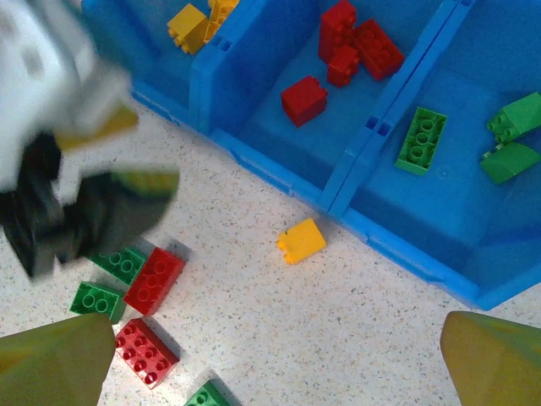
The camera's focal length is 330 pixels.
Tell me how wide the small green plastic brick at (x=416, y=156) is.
roughly 3.1 cm
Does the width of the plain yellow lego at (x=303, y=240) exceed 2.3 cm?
yes
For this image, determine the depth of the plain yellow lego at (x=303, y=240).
roughly 32.2 cm
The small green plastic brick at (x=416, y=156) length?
roughly 6.8 cm
